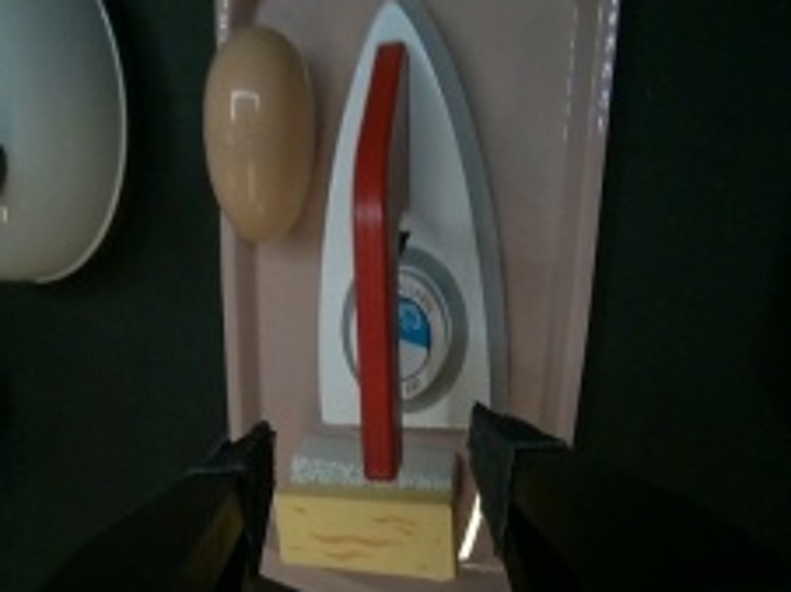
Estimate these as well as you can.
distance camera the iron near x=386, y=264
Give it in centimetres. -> Depth: 15.2 cm.
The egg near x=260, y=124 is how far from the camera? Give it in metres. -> Approximately 0.195 m.
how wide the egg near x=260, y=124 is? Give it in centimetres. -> I'd say 4.0 cm.
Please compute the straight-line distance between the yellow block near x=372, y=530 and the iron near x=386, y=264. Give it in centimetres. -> Best guess: 9.9 cm.
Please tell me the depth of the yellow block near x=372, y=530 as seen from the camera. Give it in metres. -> It's roughly 0.222 m from the lens.
